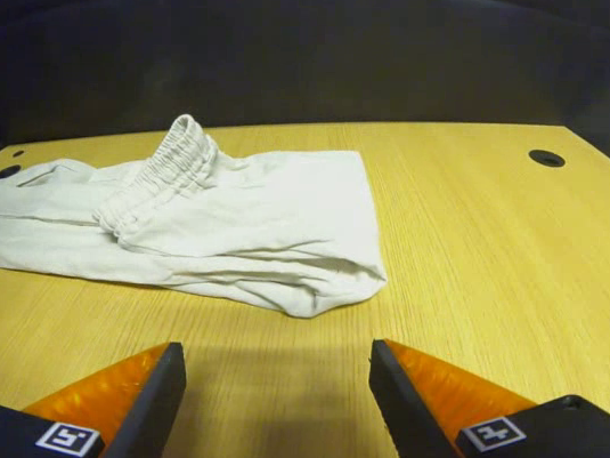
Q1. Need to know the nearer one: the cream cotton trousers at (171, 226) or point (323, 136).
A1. cream cotton trousers at (171, 226)

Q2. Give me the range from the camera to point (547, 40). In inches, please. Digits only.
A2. 15

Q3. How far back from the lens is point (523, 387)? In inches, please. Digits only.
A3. 7

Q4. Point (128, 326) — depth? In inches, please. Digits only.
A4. 9

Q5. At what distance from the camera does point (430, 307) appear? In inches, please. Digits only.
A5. 10

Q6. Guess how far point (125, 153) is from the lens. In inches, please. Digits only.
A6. 19

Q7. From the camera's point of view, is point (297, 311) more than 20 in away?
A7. No.

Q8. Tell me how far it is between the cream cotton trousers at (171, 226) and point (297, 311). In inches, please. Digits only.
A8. 6

